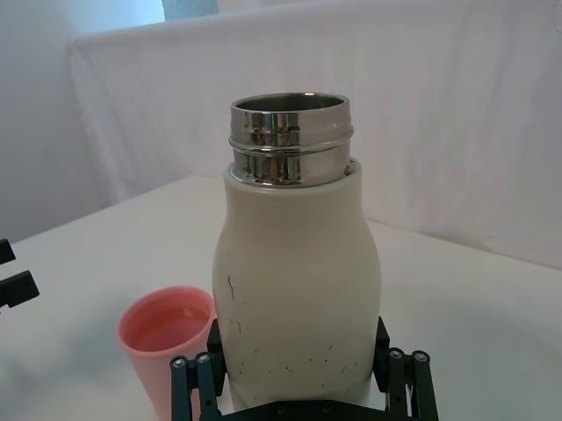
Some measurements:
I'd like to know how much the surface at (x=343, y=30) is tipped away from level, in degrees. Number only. 88
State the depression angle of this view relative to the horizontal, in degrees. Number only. 25
